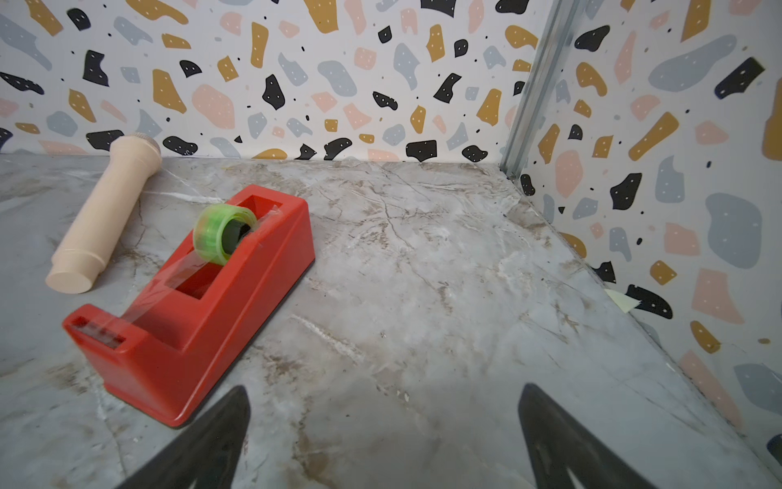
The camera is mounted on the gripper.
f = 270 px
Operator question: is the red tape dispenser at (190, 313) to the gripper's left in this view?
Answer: yes
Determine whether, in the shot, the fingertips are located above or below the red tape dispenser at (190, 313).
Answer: below
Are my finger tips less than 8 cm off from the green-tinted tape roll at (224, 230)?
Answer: no
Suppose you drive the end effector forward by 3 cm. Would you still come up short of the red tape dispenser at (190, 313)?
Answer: yes
